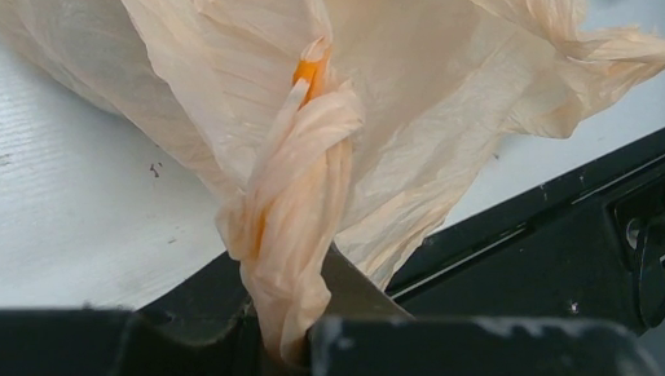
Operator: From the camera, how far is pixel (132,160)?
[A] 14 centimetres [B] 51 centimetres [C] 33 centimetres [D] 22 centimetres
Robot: [C]
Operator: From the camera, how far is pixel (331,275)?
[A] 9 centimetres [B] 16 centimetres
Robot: [A]
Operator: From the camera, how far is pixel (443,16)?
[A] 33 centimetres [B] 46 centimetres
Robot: [A]
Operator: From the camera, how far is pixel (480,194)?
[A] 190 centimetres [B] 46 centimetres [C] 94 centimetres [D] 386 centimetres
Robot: [B]
